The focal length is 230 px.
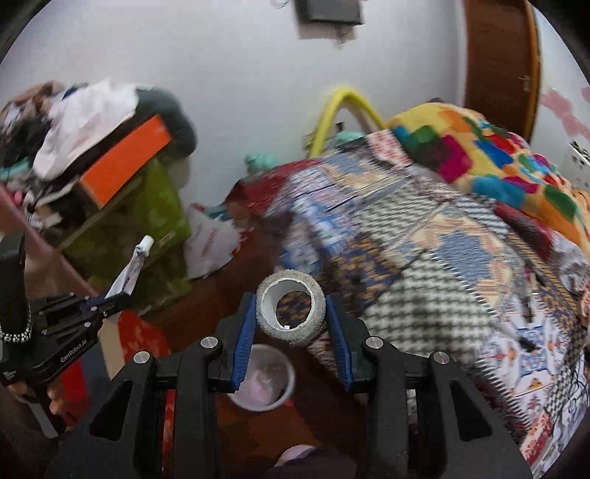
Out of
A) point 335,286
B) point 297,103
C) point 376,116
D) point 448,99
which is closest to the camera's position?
point 335,286

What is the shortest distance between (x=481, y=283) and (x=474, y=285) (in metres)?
0.016

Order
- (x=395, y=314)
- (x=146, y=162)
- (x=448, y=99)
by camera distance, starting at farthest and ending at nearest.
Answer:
1. (x=448, y=99)
2. (x=146, y=162)
3. (x=395, y=314)

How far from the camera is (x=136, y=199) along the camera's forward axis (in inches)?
20.60

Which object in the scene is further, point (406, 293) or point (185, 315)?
point (185, 315)

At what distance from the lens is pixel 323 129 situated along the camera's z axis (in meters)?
1.166

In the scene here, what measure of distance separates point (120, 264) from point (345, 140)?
920 mm

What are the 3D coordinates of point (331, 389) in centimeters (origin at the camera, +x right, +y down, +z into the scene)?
(13.8, 46.8, 61.4)

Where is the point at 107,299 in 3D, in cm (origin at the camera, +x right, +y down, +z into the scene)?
(-18.1, 5.6, 16.9)

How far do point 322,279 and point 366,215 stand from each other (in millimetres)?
156

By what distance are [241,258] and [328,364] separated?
0.717 m

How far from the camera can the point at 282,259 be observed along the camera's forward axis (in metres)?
0.424

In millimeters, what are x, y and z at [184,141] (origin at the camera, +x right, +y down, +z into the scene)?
(-418, -410, 779)

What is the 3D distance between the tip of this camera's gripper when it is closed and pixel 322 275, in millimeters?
288

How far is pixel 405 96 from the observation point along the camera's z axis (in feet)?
4.539

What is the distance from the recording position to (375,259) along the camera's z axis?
0.371 meters

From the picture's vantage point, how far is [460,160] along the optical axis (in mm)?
535

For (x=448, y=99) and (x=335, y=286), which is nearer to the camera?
(x=335, y=286)

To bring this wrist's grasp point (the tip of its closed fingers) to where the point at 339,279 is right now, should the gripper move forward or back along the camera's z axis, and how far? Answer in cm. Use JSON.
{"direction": "forward", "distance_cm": 25.5}

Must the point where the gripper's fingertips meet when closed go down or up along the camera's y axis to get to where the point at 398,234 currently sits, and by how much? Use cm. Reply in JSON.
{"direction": "up", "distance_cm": 5.3}

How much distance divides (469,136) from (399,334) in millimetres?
725

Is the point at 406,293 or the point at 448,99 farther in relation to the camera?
the point at 448,99

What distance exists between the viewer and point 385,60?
3.586 ft

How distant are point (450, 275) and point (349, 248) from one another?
0.624 feet

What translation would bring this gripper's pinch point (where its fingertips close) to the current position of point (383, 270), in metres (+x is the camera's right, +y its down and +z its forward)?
(0.158, 0.008, 0.225)

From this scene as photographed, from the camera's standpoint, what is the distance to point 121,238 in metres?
0.565

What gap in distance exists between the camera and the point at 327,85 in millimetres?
1069
